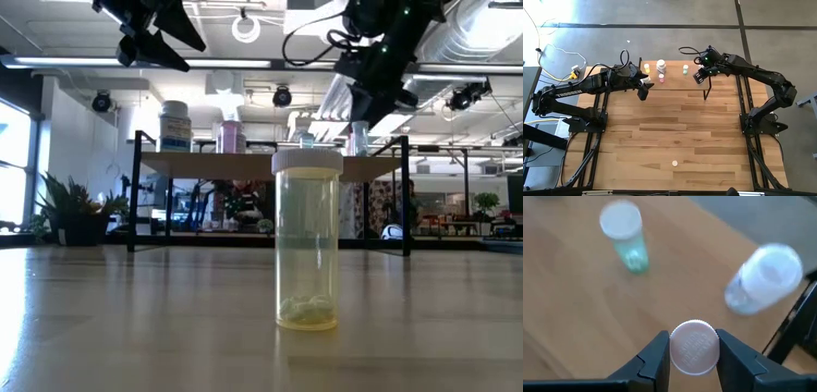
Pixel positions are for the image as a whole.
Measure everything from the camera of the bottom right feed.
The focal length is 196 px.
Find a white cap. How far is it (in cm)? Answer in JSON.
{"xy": [693, 347], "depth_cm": 9.8}
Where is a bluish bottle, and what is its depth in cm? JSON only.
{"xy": [761, 277], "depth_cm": 11.4}
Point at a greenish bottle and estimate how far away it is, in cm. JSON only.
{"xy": [626, 235], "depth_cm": 12.2}
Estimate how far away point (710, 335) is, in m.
0.098
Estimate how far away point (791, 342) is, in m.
0.134
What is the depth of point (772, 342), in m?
0.153
